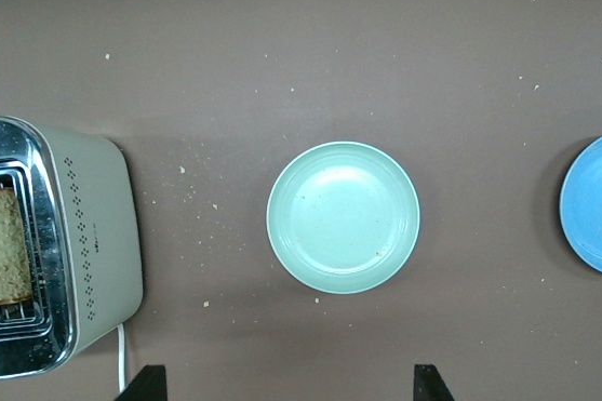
[request] To get the toaster at column 68, row 178 more centred, should the arm rotate the camera a bit right?
[reply] No
[request] Suppose two grippers wait at opposite side edges of the image. Which one, left or right, has the longer reach to the toaster at column 68, row 178?
[reply] Right
